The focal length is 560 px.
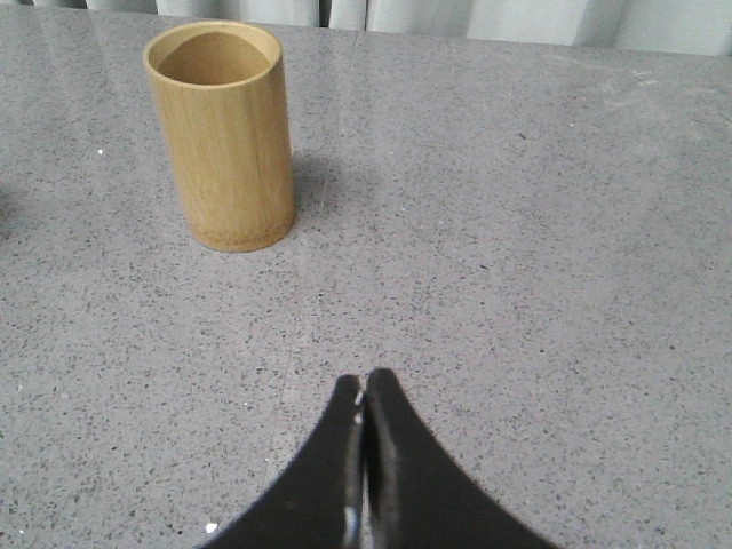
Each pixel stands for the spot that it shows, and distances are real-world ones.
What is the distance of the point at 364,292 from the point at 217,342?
0.099m

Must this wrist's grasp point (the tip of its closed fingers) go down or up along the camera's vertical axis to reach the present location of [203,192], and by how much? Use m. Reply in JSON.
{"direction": "up", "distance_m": 0.075}

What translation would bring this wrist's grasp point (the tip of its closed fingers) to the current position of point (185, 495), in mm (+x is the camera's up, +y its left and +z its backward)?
(-84, 90, -164)

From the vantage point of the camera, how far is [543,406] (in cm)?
32.3

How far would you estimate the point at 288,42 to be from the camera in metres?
0.618

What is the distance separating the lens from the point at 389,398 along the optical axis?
99 millimetres

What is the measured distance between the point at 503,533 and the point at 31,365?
0.338 metres

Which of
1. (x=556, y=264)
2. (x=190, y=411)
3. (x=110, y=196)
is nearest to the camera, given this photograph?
(x=190, y=411)

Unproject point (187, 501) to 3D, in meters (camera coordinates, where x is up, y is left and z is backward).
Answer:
(-0.118, 0.086, -0.279)

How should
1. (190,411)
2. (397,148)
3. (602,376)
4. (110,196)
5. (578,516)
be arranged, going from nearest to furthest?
(578,516) < (190,411) < (602,376) < (110,196) < (397,148)

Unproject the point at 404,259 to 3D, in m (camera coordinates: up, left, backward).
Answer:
(0.002, -0.030, -0.399)

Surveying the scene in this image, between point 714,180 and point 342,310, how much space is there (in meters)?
0.343

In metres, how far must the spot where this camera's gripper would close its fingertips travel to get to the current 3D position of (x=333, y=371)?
0.220

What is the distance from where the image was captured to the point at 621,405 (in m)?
0.325

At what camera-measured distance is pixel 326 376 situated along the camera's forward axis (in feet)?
1.083

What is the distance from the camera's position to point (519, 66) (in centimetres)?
59.9

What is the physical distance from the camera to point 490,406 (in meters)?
0.321

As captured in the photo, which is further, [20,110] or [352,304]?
[20,110]

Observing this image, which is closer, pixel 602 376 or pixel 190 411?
pixel 190 411

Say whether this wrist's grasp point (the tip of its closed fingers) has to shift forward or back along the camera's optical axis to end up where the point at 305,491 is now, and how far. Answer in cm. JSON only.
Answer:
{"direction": "back", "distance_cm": 4.4}

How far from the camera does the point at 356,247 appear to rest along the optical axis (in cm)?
40.5

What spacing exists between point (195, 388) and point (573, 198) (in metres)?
0.319

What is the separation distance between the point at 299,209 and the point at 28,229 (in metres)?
0.192

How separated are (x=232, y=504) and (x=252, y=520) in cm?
23.6

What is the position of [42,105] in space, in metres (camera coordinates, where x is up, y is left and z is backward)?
(0.140, 0.288, -0.513)

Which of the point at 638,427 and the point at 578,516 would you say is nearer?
the point at 578,516

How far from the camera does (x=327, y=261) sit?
39.4 cm
